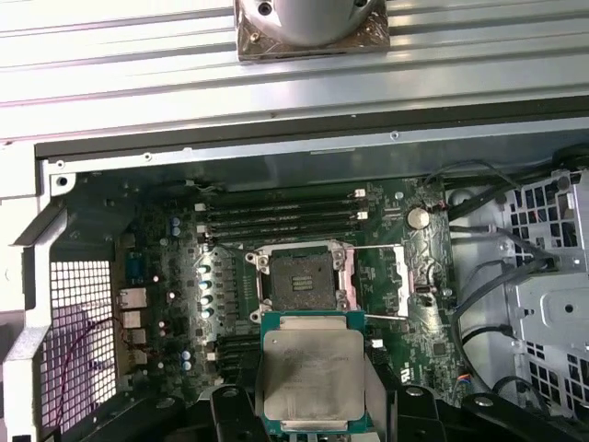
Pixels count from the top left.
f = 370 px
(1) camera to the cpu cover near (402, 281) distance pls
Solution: From the viewpoint of this photo, the cpu cover near (402, 281) is 13.4 inches away.
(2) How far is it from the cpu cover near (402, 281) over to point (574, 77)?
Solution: In the real scene, the cpu cover near (402, 281) and point (574, 77) are separated by 10.5 inches, point to point.
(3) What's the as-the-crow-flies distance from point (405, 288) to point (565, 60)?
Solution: The Euclidean distance from point (405, 288) to point (565, 60) measures 11.0 inches.
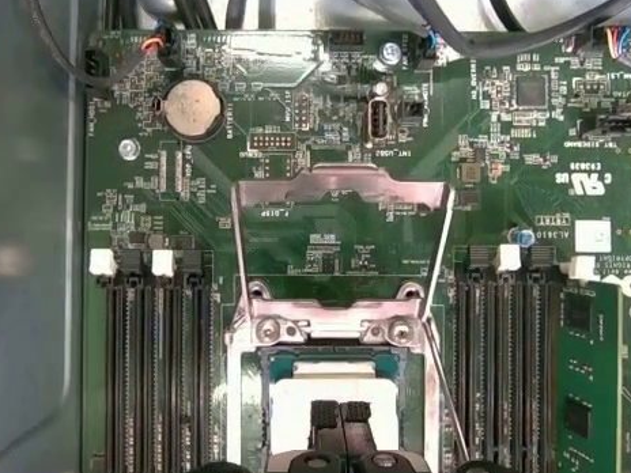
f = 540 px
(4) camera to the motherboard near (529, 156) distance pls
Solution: From the viewpoint of this photo, the motherboard near (529, 156) is 7.7 inches away.
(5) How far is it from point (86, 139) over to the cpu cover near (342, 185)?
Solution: In the real scene, point (86, 139) and the cpu cover near (342, 185) are separated by 3.7 inches, point to point.
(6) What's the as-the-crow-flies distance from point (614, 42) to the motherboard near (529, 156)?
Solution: The Euclidean distance from point (614, 42) to the motherboard near (529, 156) measures 1.8 inches.
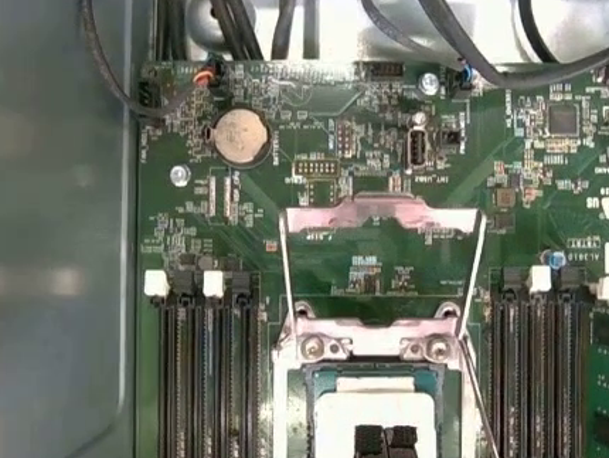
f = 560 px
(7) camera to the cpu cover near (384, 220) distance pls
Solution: From the viewpoint of this photo, the cpu cover near (384, 220) is 8.3 inches away.
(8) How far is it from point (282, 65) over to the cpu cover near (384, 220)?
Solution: In the real scene, point (282, 65) and the cpu cover near (384, 220) are separated by 2.8 inches, point to point.
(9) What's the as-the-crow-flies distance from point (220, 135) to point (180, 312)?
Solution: The Euclidean distance from point (220, 135) to point (180, 312) measures 2.7 inches.
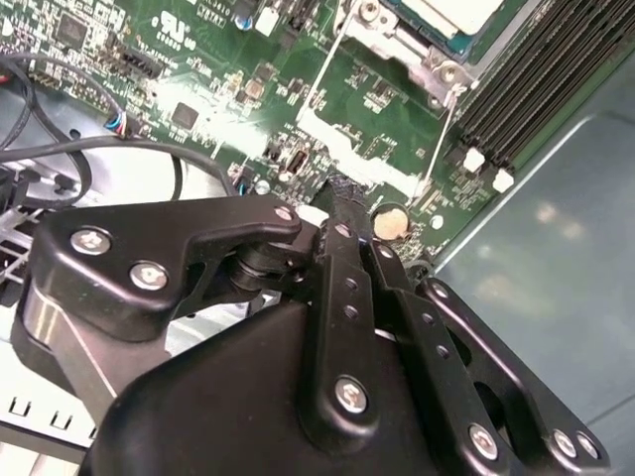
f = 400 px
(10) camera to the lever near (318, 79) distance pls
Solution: From the viewpoint of this photo, the lever near (318, 79) is 7.4 inches away.
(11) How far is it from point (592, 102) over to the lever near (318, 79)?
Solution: In the real scene, point (592, 102) and the lever near (318, 79) are separated by 5.2 inches, point to point.
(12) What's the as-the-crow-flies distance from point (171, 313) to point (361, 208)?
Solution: The Euclidean distance from point (171, 313) to point (361, 208) measures 3.9 inches.
